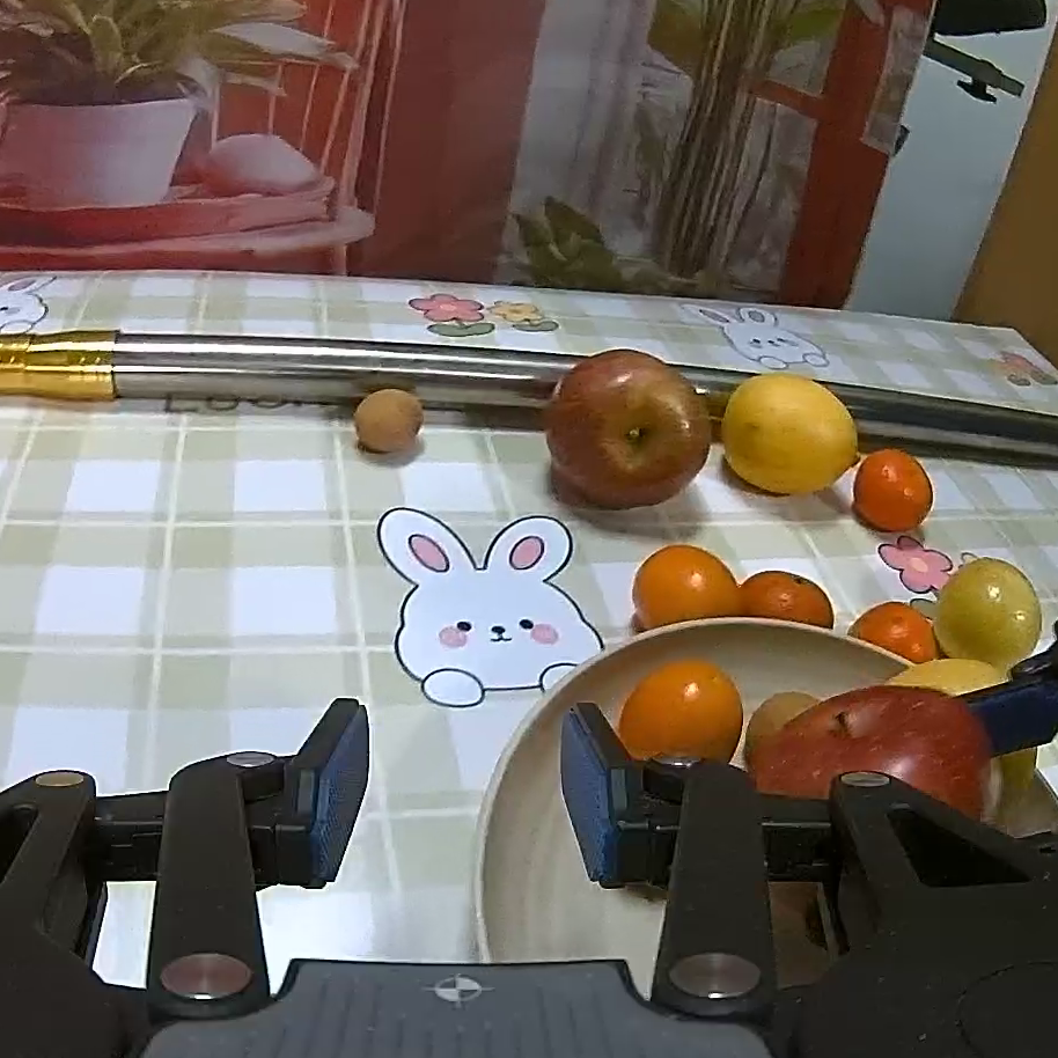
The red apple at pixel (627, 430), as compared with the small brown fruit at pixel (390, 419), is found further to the right in the image.
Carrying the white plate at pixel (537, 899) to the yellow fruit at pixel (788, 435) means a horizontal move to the right in the frame.
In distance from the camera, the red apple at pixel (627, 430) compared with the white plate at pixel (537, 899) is farther.
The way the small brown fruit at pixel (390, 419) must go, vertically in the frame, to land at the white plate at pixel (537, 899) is down.
